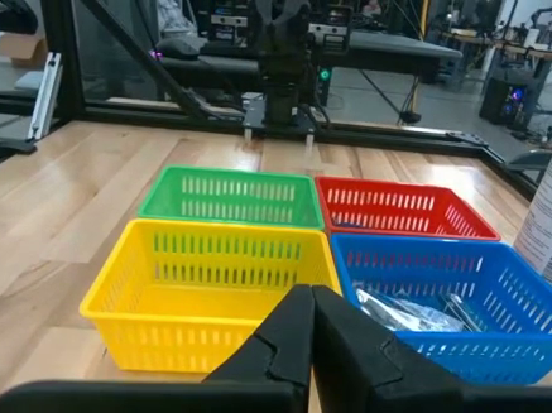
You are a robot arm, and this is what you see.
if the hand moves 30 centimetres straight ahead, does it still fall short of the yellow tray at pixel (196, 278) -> nope
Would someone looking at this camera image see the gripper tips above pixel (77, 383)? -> Yep.
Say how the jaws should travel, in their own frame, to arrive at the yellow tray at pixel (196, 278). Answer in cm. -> It's 7.8 centimetres to the left, 9.9 centimetres down and 20.4 centimetres forward in the gripper's frame.
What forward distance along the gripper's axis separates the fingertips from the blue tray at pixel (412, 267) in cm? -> The blue tray at pixel (412, 267): 21.2 centimetres.
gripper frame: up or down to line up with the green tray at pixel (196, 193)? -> In the gripper frame, pointing straight at the green tray at pixel (196, 193) requires the gripper to move down.
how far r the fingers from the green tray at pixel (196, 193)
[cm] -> I'd put it at 33.6 centimetres.
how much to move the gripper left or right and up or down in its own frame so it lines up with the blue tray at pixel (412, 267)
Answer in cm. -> The sideways and vertical offset from the gripper's axis to the blue tray at pixel (412, 267) is 10.0 centimetres to the right and 9.2 centimetres down.
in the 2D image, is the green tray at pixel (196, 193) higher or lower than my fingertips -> The green tray at pixel (196, 193) is higher in the 2D image.
